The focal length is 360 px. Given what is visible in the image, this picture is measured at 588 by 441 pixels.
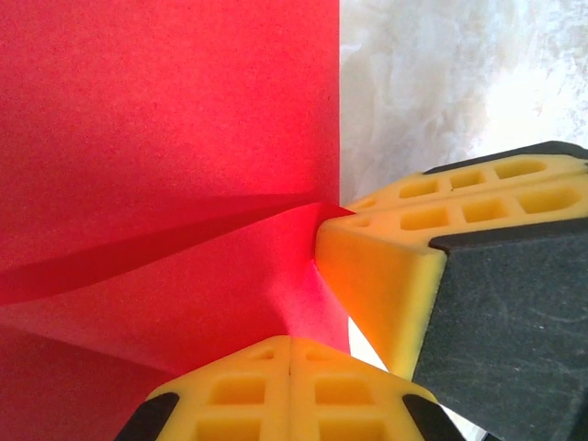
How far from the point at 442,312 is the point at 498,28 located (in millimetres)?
160

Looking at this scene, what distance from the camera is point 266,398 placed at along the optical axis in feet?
0.208

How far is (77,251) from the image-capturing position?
6.5 centimetres

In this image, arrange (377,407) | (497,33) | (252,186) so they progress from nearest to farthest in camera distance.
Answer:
(377,407)
(252,186)
(497,33)

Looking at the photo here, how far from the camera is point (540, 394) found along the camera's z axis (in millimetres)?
66

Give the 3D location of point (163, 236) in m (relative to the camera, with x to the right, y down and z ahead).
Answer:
(-0.026, 0.003, 0.075)

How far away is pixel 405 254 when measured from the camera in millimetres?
67

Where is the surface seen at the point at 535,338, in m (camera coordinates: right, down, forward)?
(0.043, 0.020, 0.062)

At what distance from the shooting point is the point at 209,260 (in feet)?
0.273

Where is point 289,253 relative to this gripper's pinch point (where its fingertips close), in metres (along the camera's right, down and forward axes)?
(0.000, -0.026, 0.005)

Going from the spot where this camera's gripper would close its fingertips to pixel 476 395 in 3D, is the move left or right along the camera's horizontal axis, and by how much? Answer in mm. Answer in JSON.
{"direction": "right", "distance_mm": 36}

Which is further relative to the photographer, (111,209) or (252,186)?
(252,186)

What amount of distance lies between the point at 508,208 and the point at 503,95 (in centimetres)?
14.8

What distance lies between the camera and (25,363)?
6.2 cm

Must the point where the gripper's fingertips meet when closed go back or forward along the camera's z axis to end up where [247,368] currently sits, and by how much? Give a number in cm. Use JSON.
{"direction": "back", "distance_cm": 2.0}

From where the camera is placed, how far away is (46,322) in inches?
2.48

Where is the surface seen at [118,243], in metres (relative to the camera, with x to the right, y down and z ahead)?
(-0.033, 0.004, 0.069)

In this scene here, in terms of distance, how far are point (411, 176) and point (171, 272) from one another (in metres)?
0.074

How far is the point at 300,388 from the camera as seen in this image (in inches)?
2.61

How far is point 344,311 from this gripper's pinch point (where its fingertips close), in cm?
3.5

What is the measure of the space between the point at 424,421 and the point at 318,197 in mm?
63

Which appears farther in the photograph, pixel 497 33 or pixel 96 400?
pixel 497 33

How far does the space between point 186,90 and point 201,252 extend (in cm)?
3.4

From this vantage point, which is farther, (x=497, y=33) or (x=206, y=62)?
(x=497, y=33)

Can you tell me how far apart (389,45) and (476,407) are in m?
0.101

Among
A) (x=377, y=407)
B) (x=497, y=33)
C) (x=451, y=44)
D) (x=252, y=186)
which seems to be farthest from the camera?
(x=497, y=33)

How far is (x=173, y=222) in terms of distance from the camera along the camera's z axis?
0.076 m
